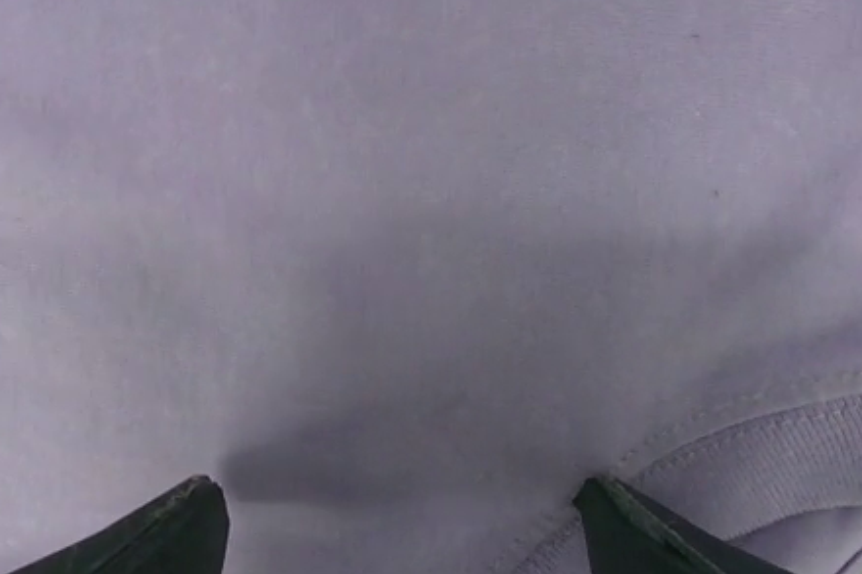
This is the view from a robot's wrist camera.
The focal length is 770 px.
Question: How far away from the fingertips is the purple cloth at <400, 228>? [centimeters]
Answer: 5.1

